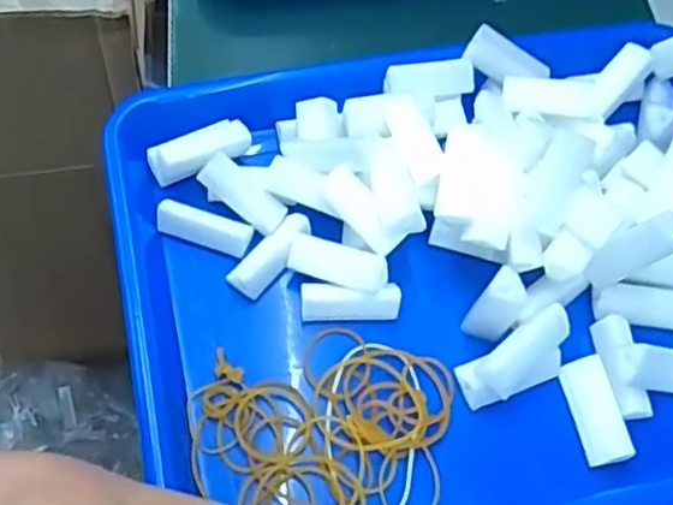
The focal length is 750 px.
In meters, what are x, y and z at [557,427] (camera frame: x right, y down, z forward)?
(0.099, 0.079, 0.345)

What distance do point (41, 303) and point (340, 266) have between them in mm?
552

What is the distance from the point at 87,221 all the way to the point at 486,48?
453mm

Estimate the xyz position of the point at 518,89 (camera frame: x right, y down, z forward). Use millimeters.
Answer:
(94, -84, 395)

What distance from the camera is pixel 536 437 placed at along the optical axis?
0.343m

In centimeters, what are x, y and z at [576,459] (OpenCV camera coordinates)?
(10.6, 9.1, 33.9)

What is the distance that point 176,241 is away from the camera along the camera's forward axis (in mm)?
370

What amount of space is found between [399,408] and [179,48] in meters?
0.258

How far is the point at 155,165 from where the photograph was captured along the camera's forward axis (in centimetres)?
37.8

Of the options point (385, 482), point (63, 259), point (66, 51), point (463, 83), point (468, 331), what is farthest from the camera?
point (63, 259)

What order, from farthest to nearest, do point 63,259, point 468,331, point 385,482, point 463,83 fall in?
1. point 63,259
2. point 463,83
3. point 468,331
4. point 385,482

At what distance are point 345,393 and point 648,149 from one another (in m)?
0.189

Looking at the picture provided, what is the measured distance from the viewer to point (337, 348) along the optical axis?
1.151 ft

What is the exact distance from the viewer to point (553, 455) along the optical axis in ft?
1.116

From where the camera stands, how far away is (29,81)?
0.549 m

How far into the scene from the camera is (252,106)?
391mm

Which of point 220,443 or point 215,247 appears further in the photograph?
point 215,247

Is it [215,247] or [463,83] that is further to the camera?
[463,83]

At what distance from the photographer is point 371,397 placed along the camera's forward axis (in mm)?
338

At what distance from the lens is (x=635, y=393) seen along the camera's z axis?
0.337 meters

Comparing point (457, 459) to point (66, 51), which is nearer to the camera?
point (457, 459)

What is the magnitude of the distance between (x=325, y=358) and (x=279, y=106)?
0.136 m

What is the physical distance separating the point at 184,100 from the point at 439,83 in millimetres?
133
